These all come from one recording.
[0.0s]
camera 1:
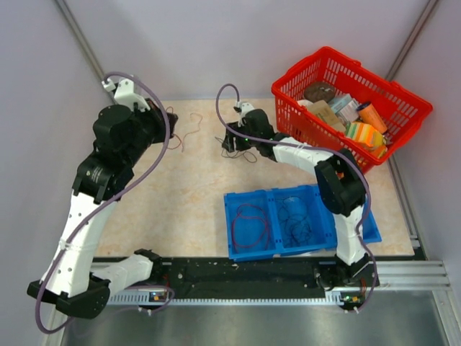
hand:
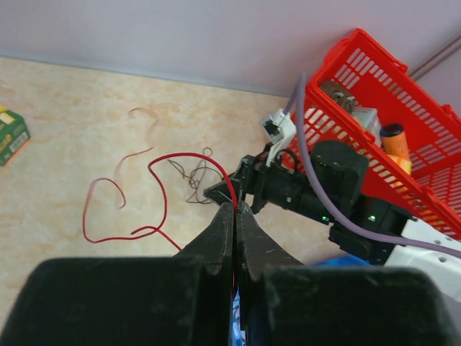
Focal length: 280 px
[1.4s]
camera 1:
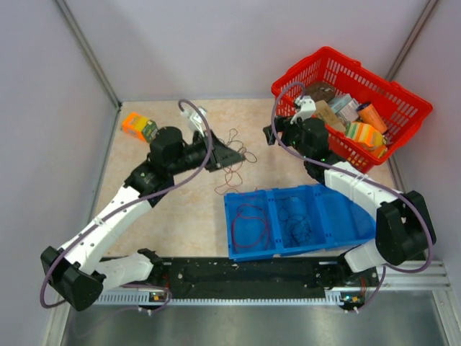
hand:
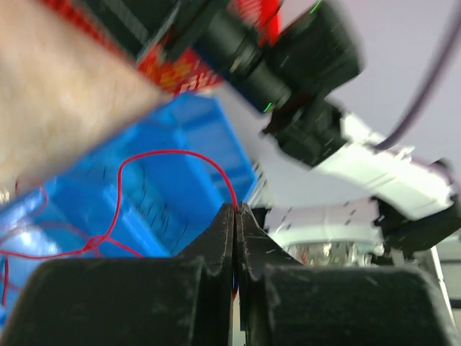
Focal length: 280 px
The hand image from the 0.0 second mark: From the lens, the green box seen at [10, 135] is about 44.8 centimetres away.
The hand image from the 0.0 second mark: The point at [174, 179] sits 58.5 centimetres from the camera.
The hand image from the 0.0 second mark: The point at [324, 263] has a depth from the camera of 3.4 centimetres.
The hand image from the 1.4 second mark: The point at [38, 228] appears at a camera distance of 35.0 centimetres.
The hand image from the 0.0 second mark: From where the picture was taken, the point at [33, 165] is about 49.1 centimetres away.
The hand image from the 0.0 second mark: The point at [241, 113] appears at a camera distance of 73.4 centimetres.
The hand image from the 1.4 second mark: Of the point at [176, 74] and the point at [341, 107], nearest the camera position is the point at [341, 107].
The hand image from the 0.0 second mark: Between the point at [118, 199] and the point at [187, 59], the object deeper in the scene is the point at [187, 59].
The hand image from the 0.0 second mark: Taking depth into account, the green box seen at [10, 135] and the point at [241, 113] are 48.3 centimetres apart.
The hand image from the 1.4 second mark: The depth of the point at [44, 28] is 41.1 centimetres.
